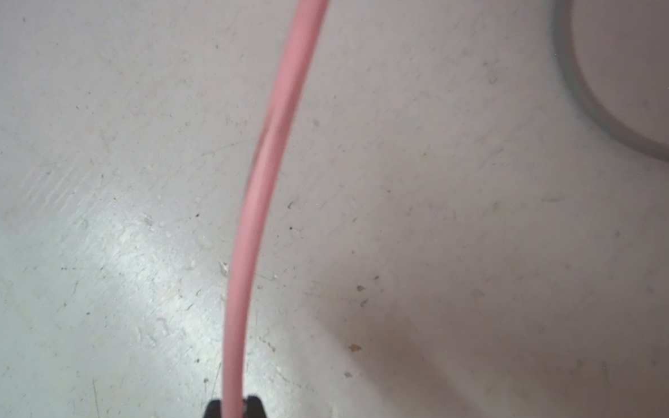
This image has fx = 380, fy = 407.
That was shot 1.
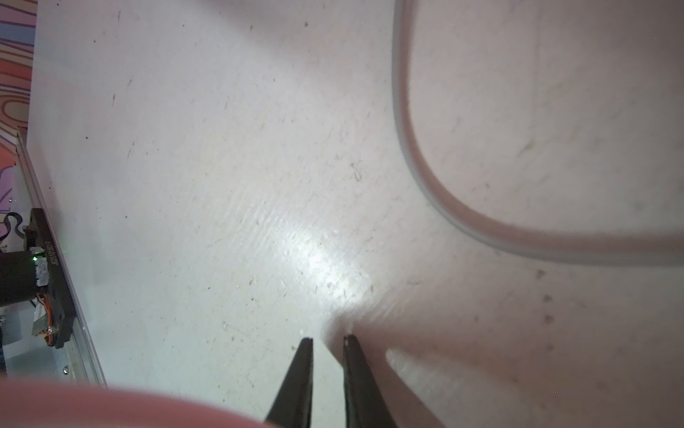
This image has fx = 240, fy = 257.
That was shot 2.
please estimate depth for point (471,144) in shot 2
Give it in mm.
It's about 73mm away.

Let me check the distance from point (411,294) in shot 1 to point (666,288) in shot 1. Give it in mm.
Around 71mm.

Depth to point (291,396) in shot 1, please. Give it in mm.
That's 146mm.

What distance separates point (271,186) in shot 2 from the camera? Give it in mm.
About 117mm from the camera.

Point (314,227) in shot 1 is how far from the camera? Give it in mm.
Looks like 146mm.

